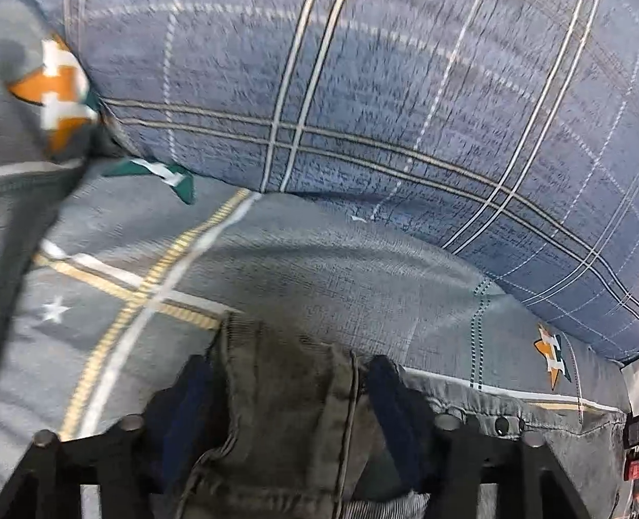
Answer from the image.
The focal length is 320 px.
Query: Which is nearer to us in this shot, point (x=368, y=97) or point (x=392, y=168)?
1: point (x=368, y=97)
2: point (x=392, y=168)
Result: 1
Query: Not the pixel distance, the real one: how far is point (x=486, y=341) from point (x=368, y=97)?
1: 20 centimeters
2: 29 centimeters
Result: 1
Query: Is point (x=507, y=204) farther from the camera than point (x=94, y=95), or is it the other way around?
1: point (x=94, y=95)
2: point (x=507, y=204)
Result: 2
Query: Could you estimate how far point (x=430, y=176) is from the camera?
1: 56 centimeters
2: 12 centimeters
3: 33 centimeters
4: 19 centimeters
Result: 4
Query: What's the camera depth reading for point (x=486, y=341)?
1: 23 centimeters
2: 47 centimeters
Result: 1
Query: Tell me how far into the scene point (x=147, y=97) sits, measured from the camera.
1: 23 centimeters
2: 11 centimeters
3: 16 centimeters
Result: 3
